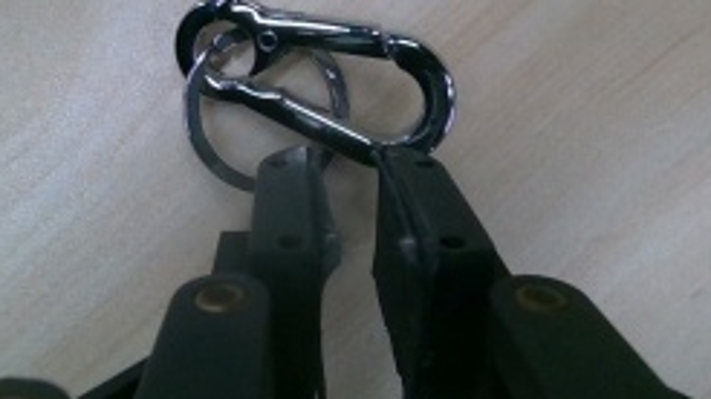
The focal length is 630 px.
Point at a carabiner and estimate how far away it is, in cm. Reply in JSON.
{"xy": [278, 30], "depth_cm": 11.4}
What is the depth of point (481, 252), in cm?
7.3
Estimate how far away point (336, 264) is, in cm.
10.7
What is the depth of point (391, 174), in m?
0.09
